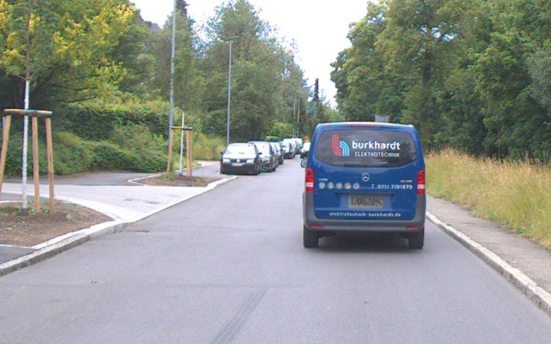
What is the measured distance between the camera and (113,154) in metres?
42.1

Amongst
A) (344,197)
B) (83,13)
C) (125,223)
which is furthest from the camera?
(83,13)

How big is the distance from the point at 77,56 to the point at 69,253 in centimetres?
2003

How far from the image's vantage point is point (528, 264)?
46.4ft

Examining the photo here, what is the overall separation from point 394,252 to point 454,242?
199 cm

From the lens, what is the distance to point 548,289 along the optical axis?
11472 mm

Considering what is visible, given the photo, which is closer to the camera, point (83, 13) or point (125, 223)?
point (125, 223)

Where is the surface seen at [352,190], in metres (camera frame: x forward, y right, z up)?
(14.76, 1.09, -0.26)

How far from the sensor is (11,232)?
59.9ft

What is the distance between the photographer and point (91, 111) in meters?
44.4

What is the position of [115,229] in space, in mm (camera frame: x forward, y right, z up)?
(21176, -3119, -1077)

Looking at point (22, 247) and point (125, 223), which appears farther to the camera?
point (125, 223)

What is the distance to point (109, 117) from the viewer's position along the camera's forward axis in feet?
148

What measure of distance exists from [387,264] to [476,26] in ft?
187

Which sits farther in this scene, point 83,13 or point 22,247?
point 83,13

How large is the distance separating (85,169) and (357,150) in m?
26.0

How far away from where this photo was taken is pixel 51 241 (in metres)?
17.7

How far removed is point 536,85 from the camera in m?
44.7

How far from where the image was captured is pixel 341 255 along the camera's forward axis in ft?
52.8

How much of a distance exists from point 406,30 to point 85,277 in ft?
180

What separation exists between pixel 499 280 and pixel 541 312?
8.52 feet

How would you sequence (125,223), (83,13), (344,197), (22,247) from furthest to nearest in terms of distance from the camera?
(83,13), (125,223), (22,247), (344,197)

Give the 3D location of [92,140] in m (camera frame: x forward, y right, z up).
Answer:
(44.65, -7.55, 1.25)
